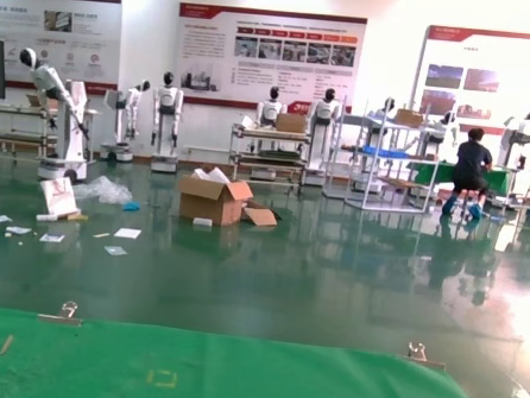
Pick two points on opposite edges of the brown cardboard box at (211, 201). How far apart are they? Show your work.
Physical span ~ 57.7 cm
Endpoints: (180, 198), (242, 205)
Apparent span = sqrt((242 - 180)**2 + (205 - 198)**2) = 62 px
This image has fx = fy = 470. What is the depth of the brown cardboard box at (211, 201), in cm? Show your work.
Depth = focal length * physical span / apparent span = 470 * 57.7 / 62 = 437.4 cm
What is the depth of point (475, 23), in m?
5.633
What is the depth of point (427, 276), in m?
4.008
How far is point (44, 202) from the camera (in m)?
4.657
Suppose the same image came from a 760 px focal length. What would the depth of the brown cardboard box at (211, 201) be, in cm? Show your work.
Depth = focal length * physical span / apparent span = 760 * 57.7 / 62 = 707.3 cm
